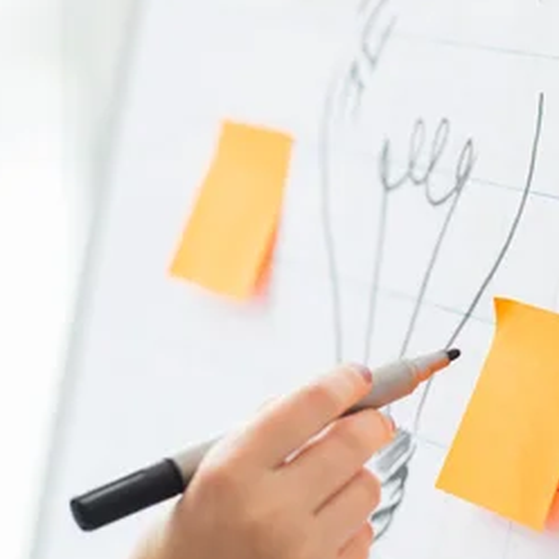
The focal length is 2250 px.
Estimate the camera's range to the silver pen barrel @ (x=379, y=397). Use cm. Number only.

77.4

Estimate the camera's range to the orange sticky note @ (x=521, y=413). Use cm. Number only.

78.9

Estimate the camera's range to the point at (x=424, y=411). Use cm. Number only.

82.5

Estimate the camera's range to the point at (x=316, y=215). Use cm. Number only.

88.7

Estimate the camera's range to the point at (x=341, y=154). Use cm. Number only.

87.9

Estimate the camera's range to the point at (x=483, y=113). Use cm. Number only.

82.1

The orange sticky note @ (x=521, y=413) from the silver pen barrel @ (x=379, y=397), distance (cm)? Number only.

5.2

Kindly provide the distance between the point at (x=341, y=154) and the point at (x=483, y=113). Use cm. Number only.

7.9

